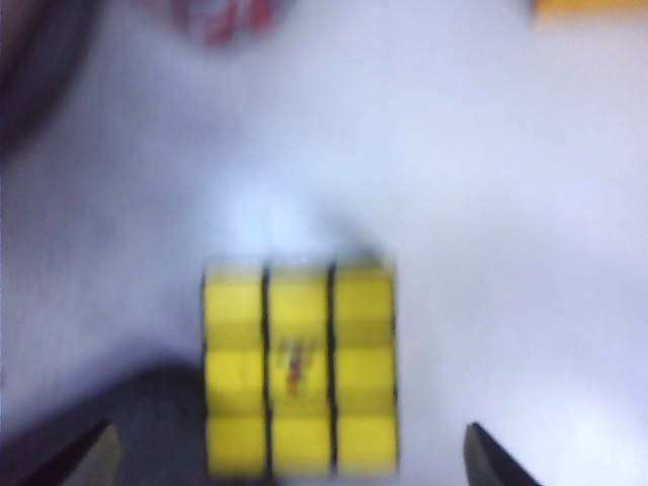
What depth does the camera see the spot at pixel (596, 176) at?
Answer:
roughly 18.3cm
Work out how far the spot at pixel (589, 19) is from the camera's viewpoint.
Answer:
roughly 18.0cm
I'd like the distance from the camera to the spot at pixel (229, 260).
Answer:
roughly 19.1cm
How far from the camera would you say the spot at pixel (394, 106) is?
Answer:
roughly 18.5cm
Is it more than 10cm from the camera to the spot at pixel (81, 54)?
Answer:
yes
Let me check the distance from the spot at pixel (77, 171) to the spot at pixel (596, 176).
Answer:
roughly 21.1cm
